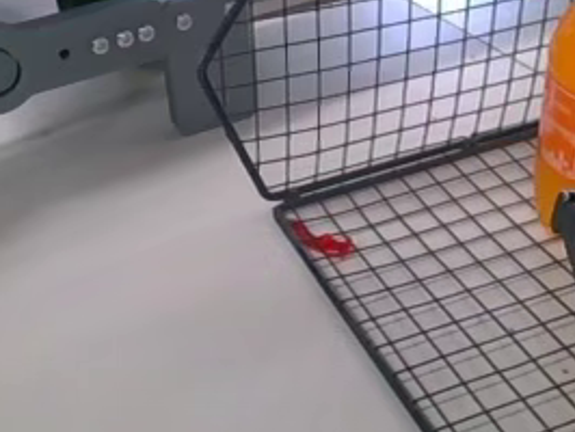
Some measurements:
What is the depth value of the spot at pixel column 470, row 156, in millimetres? roughly 389 millimetres
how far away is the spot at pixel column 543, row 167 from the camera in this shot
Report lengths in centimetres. roughly 32.7 centimetres
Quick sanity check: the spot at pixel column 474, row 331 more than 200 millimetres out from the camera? yep
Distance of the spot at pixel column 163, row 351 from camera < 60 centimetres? yep
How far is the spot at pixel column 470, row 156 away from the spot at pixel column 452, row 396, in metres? roughly 0.140 metres
